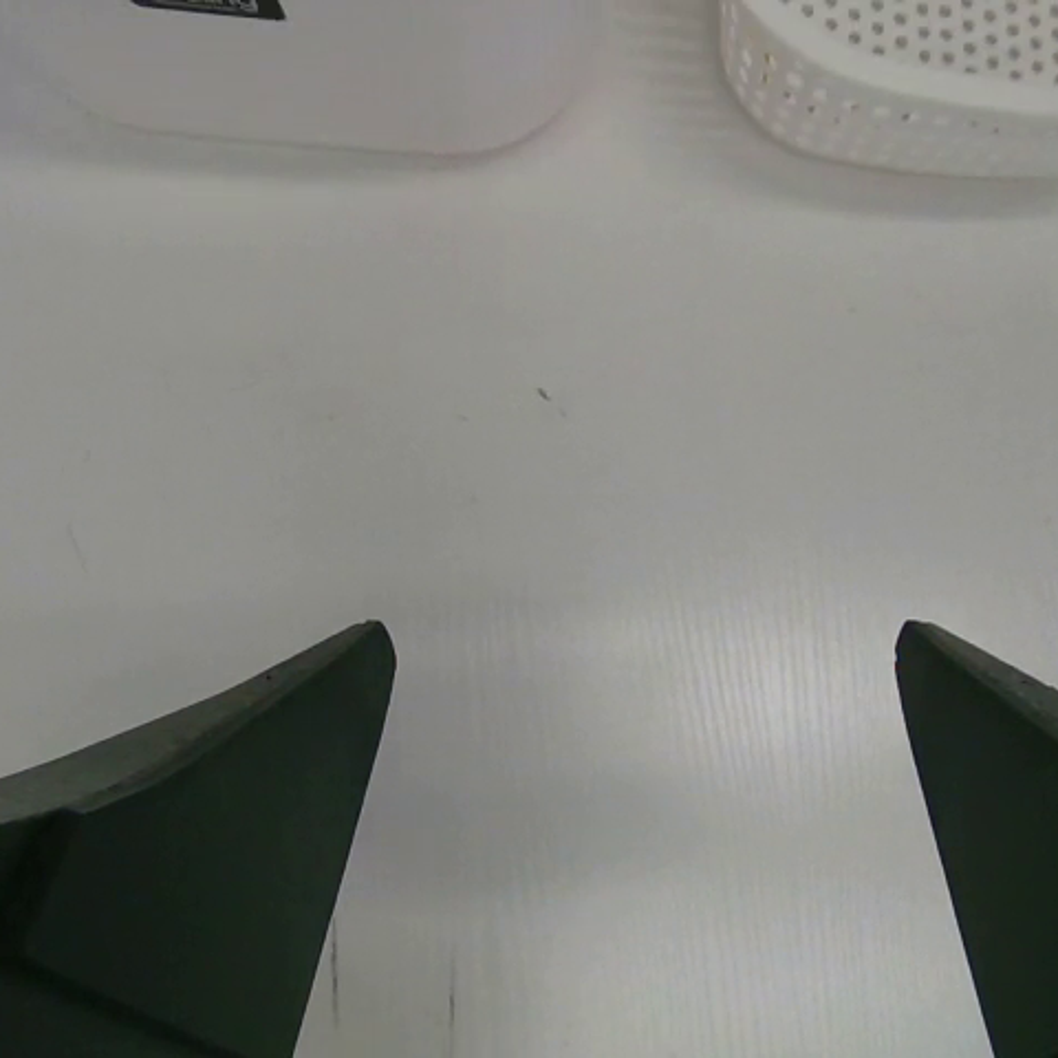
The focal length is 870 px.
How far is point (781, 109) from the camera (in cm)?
33.9
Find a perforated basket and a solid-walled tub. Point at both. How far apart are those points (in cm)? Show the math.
Perforated basket: pixel (999, 113), depth ≈ 29.3 cm
Solid-walled tub: pixel (340, 91), depth ≈ 30.7 cm
Gap in the image plane ≈ 23.1 cm
Depth gap = 30.7 − 29.3 = 1.4 cm
Total distance = √(gap in the image plane² + depth gap²) = √(23.1² + 1.4²) = 23.1 cm
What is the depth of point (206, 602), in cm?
32.2
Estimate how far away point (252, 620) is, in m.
0.323
